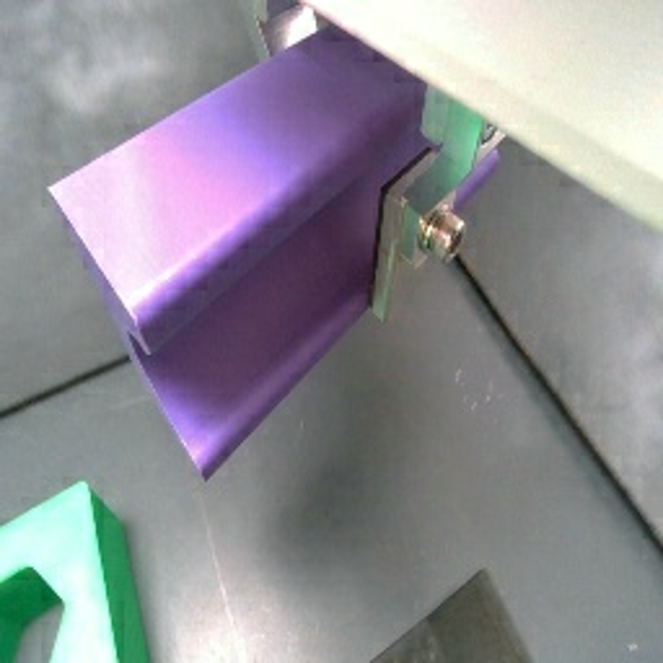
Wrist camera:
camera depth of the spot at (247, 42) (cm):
30
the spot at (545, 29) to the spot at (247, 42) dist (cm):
28
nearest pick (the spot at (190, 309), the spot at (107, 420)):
spot at (190, 309)
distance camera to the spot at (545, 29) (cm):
6
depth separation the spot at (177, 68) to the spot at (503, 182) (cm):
5
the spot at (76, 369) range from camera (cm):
29
